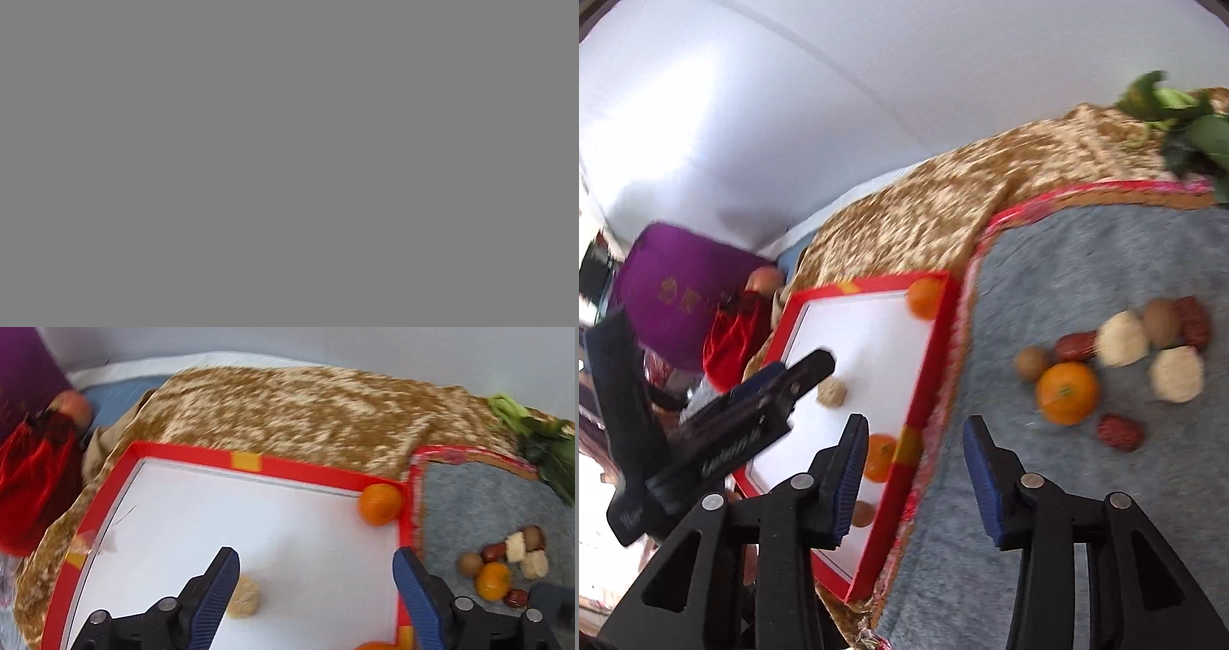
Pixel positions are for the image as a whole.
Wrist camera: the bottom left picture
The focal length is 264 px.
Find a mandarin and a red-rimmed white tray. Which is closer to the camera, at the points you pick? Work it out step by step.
Mandarin: at (380, 503), depth ~ 19.3 cm
Red-rimmed white tray: at (311, 469), depth ~ 21.5 cm
Compare the depths: 19.3 < 21.5
Answer: mandarin
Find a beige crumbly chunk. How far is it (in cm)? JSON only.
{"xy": [243, 597], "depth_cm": 15.3}
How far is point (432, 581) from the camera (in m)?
0.08
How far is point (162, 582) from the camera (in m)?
0.17
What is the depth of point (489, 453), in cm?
24.5
